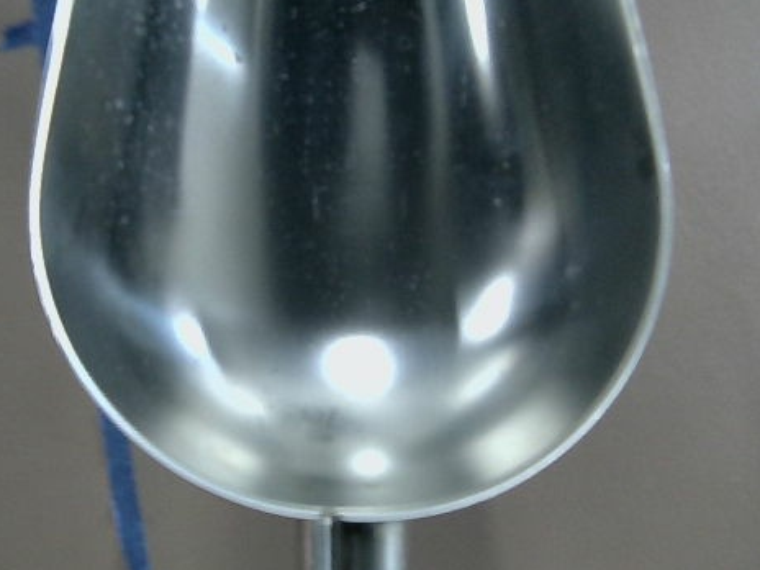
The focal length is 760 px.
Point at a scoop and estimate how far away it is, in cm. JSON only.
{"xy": [352, 199], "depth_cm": 13.2}
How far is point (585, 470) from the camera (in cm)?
26.2
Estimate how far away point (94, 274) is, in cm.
11.2
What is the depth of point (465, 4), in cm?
12.7
